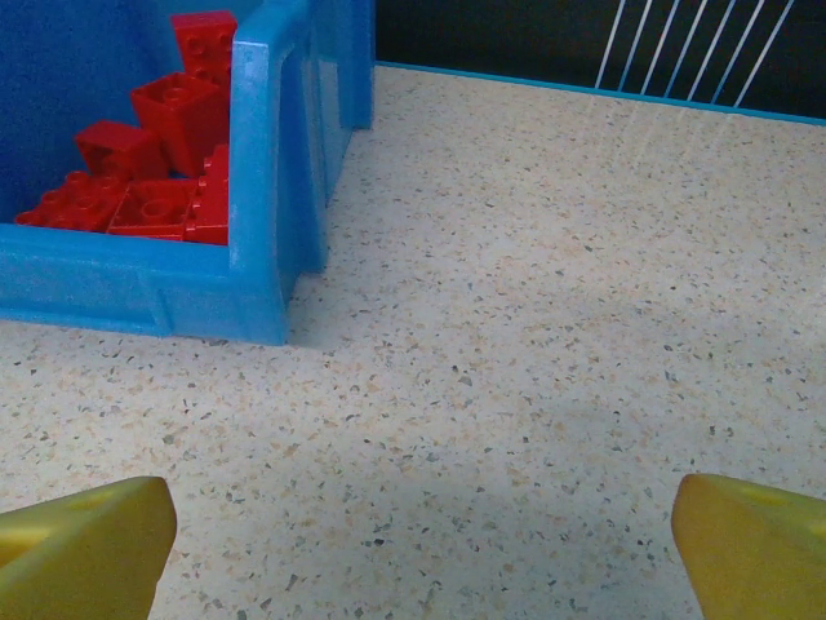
### fingertips to the red lego at column 182, row 106, full move in tool frame pls
left: 4.6 inches / up: 2.2 inches / forward: 7.7 inches

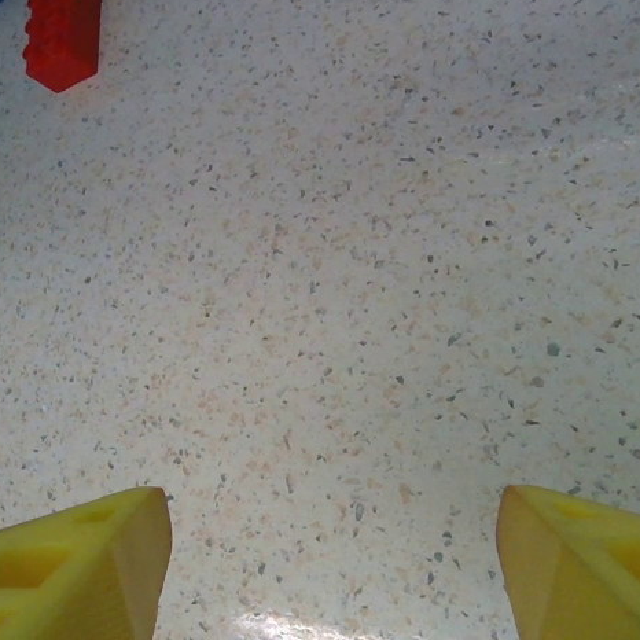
### fingertips to the red lego at column 62, row 52, full move in tool frame pls
left: 5.3 inches / up: 2.9 inches / forward: 9.0 inches

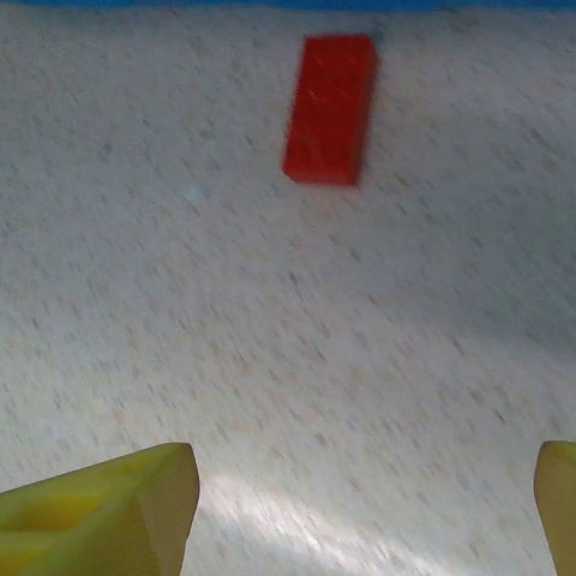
### fingertips to the red lego at column 336, row 77, full move in tool frame pls
left: 0.5 inches / up: 2.6 inches / forward: 6.1 inches

